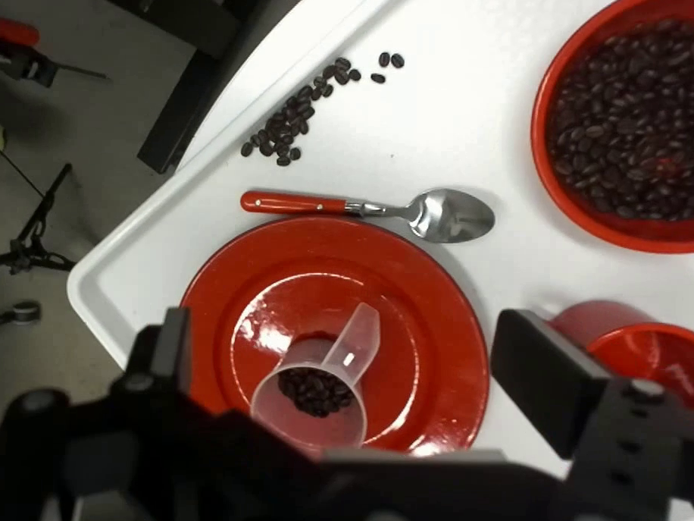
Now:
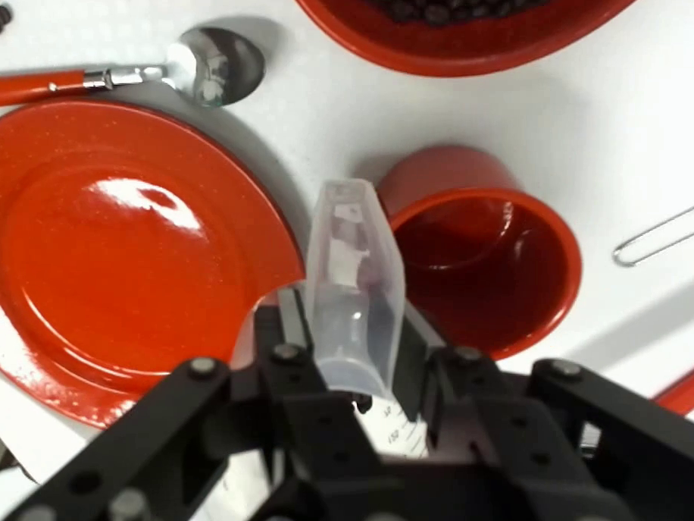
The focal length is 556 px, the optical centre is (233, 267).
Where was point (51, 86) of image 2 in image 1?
[319, 207]
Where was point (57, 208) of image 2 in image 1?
[286, 294]
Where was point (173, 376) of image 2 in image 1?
on the gripper
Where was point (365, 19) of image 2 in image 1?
[582, 204]
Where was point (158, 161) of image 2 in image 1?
[386, 272]
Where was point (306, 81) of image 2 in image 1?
[511, 238]
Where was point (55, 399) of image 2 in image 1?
hidden
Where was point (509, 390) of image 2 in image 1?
on the gripper
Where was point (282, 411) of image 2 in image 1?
on the gripper
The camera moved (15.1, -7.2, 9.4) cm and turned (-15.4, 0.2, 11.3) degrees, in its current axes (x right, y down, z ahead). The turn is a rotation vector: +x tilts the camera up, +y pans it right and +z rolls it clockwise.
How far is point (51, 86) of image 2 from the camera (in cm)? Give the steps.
In image 1: (319, 207)
Lens distortion: small
With the camera's turn undone = (319, 207) rotated by (15.4, -0.2, -11.3) degrees = (293, 31)
Shift in x = 293 - 51 = 242 px
Pixels from centre = 293 - 233 = 60 px
Depth = (focal length * move right - pixels from centre * move ahead) / shift = (556 * 15.1 - 60 * 9.4) / 242 = (8395.6 - 564) / 242 = 7831.6 / 242 = 32.4 cm
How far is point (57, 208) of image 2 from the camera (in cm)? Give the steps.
In image 1: (286, 294)
Lens distortion: small
With the camera's turn undone = (286, 294) rotated by (15.4, -0.2, -11.3) degrees = (275, 132)
Shift in x = 275 - 57 = 218 px
Pixels from centre = 275 - 233 = 42 px
Depth = (focal length * move right - pixels from centre * move ahead) / shift = (556 * 15.1 - 42 * 9.4) / 218 = (8395.6 - 394.8) / 218 = 8000.8 / 218 = 36.7 cm
